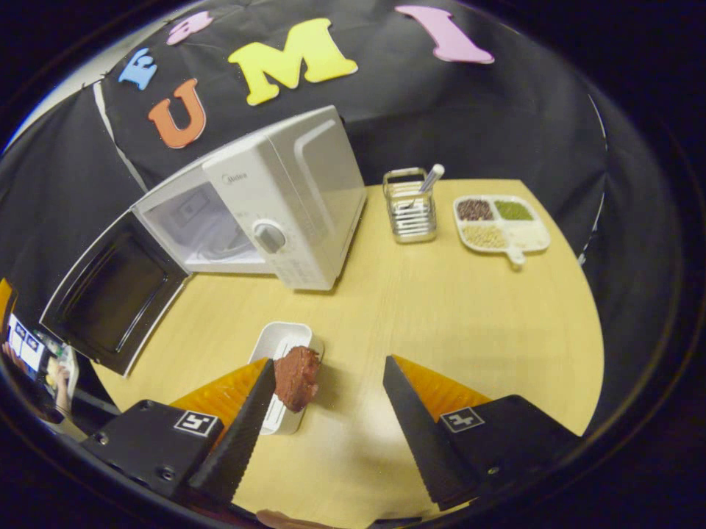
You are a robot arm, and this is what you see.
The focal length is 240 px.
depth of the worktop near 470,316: 0.273 metres
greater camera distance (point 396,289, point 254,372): point 396,289
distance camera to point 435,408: 0.081 metres
